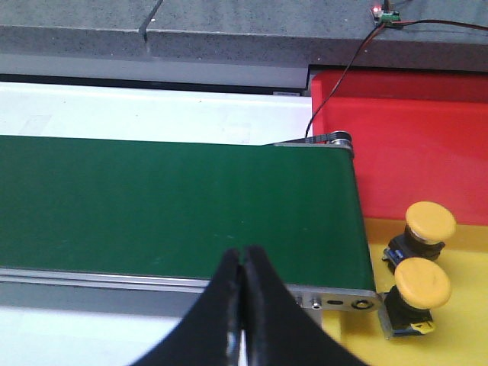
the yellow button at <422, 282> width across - 36 mm
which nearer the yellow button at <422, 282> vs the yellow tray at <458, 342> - the yellow button
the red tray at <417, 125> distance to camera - 494 mm
